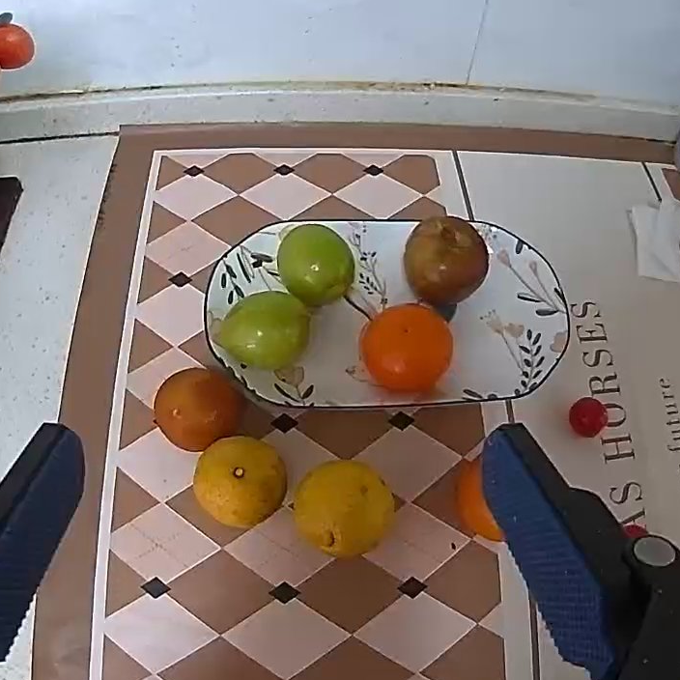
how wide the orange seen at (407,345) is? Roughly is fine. approx. 6 cm
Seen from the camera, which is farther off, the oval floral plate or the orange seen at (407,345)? the oval floral plate
